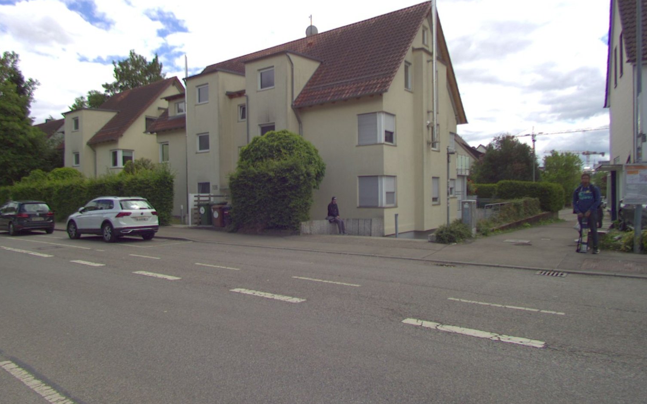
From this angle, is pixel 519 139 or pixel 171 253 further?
pixel 519 139

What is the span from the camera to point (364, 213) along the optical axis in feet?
65.3

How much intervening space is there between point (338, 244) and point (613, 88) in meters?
19.5

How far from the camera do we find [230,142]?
2446 cm

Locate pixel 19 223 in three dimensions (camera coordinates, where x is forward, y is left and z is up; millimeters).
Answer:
(18201, 13555, -967)

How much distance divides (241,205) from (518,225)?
12269 mm

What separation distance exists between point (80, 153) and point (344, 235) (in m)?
26.6

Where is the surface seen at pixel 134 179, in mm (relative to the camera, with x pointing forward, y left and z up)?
(21494, 9766, 1119)

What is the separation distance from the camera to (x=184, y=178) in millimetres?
27157

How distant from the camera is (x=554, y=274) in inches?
336

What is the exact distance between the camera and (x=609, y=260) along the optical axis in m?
9.38

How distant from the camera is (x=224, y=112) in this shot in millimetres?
24027

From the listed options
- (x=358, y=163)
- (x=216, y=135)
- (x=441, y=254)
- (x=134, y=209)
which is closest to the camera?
(x=441, y=254)

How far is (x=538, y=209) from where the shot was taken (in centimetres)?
2760

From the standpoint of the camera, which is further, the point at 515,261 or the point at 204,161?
the point at 204,161

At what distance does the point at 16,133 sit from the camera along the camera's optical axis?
118ft

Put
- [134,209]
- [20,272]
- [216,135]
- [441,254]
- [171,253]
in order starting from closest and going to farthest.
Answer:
[20,272] < [441,254] < [171,253] < [134,209] < [216,135]

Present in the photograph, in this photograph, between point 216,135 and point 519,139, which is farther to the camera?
point 519,139

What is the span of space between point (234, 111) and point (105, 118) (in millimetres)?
16493

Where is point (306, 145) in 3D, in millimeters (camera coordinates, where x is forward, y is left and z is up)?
(17835, 727, 2259)

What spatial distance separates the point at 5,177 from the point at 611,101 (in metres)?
44.5

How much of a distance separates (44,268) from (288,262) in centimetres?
550

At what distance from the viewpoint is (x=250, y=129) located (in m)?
22.4
